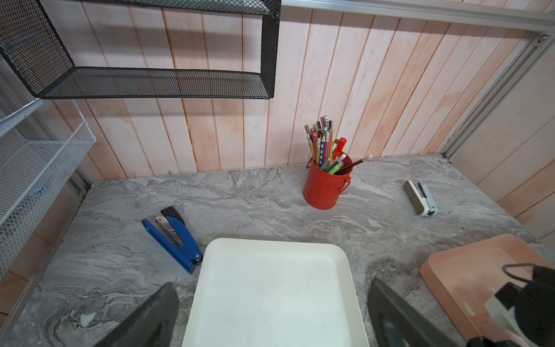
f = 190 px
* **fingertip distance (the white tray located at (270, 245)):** 302 mm
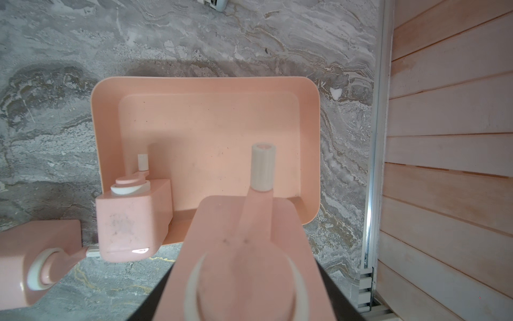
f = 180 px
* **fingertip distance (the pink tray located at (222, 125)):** 193 mm
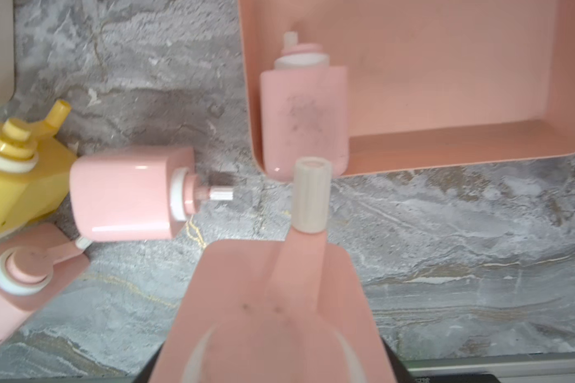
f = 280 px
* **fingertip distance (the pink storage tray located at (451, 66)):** 255 mm
